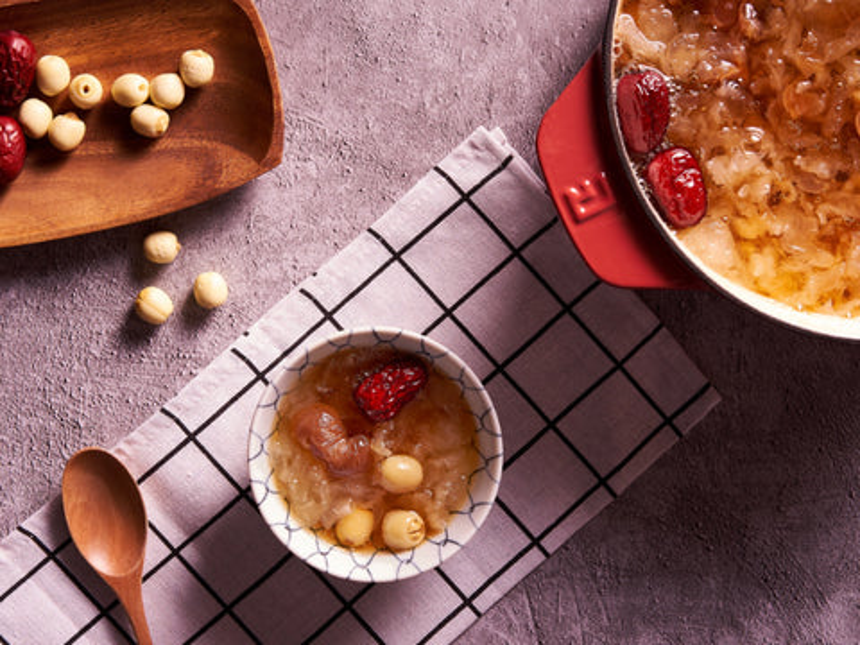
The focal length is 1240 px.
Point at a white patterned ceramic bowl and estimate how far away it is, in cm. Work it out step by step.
Location: (375, 558)
Opposite edges: (271, 527), (488, 398)
Size in the image = √((488 − 271)² + (527 − 398)²) = 252 px
Real size ≈ 10.8 cm
Depth = focal length × real size / size in the image = 1240 × 10.8 / 252 = 53.1 cm
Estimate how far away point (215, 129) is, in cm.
58.5
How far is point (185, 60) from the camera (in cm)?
57.3
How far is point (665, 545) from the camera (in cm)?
60.0
